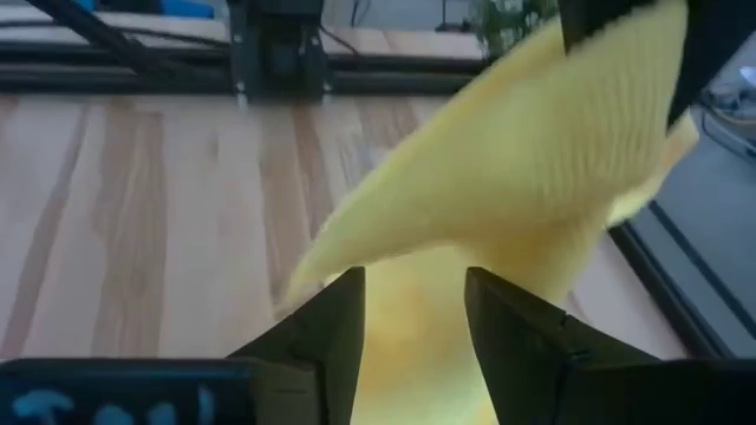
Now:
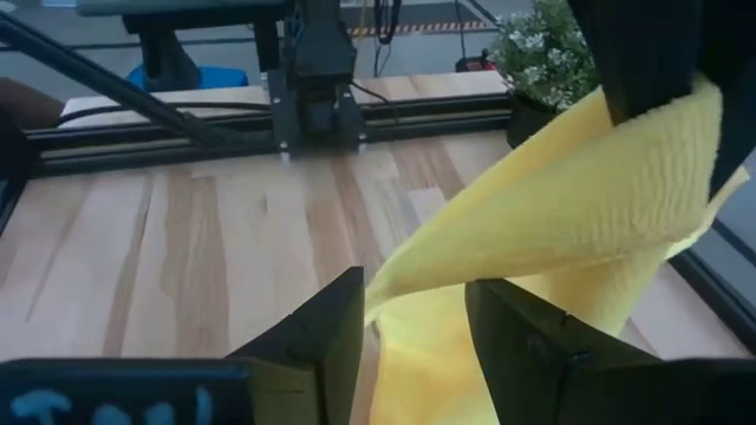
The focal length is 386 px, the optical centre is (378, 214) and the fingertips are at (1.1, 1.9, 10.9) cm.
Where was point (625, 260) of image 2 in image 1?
[576, 217]
